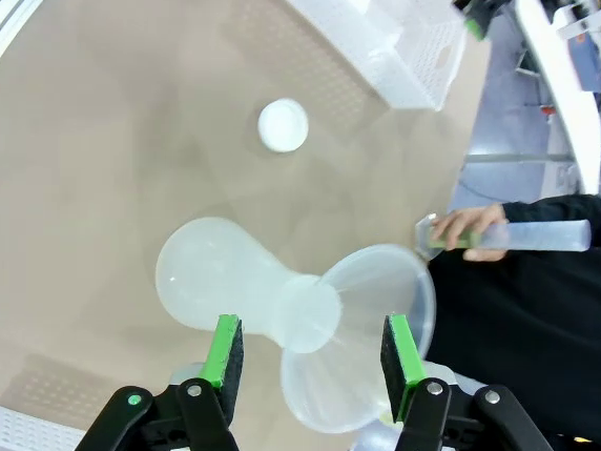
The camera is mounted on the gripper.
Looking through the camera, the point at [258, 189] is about 15.1 inches away.
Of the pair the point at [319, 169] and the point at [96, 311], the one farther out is the point at [319, 169].
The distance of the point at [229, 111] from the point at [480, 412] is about 13.3 inches.
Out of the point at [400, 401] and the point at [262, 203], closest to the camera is the point at [400, 401].
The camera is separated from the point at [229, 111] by 14.1 inches.
